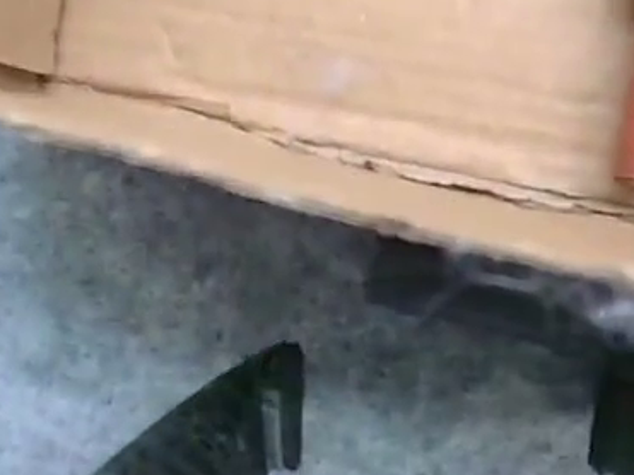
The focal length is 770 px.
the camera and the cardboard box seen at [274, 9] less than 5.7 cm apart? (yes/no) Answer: no
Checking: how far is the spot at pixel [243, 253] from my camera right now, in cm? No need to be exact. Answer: Roughly 14 cm.
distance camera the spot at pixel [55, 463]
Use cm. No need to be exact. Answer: The spot at pixel [55, 463] sits about 15 cm away.
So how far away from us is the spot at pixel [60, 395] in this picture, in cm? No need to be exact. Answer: Estimated at 15 cm.
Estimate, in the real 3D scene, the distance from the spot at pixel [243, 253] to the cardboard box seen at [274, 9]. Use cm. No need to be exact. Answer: That's roughly 4 cm.
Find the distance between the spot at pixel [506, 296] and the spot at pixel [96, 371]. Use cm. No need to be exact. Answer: About 8 cm apart.
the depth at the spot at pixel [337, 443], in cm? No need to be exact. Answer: It's about 14 cm away.
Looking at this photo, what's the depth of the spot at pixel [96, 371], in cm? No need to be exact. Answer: About 15 cm from the camera.
